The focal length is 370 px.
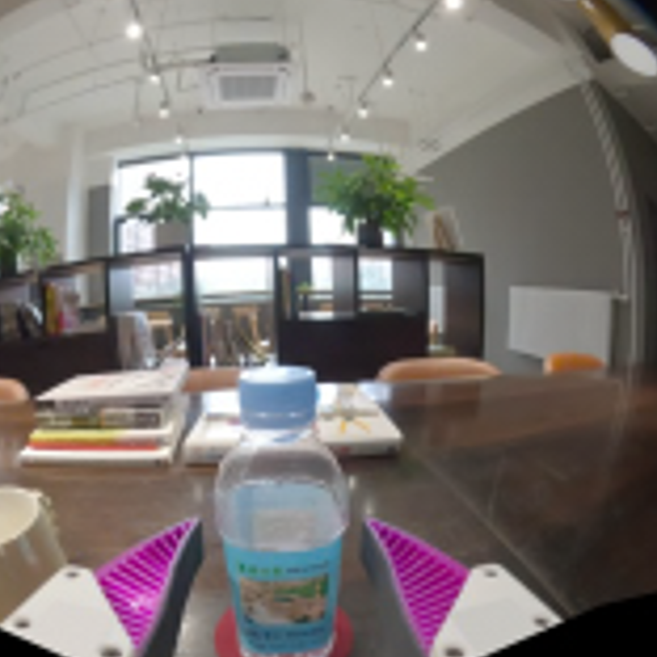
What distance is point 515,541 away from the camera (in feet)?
0.86

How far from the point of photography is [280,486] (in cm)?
13.1

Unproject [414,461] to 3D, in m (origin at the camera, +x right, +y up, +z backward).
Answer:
(0.116, -0.167, -0.449)

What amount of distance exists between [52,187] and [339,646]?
6.79 meters

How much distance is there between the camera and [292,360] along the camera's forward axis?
1.64m

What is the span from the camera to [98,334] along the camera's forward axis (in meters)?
1.44

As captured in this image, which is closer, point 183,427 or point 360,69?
point 183,427

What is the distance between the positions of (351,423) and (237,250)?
1.33 metres

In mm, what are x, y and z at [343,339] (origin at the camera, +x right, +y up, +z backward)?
(70, -46, -1712)

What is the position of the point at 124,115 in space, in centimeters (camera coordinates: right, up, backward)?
(-317.9, 375.1, -468.9)

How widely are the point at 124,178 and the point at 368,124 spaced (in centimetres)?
447.7

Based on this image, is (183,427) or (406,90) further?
(406,90)

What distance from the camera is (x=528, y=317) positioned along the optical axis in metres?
3.63

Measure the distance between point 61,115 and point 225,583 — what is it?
664.9 centimetres

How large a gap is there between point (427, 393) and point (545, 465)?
381mm

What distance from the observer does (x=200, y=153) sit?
5935 millimetres

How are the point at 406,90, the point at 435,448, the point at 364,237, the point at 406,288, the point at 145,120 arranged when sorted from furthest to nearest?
the point at 145,120
the point at 406,90
the point at 406,288
the point at 364,237
the point at 435,448

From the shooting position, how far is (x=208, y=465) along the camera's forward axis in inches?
16.76

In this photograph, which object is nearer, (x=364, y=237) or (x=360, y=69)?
(x=364, y=237)

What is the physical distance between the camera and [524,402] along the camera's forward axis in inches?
27.52

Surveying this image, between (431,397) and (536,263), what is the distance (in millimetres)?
3584

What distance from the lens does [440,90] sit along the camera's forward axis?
435.5 cm

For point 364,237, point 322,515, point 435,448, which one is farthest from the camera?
point 364,237
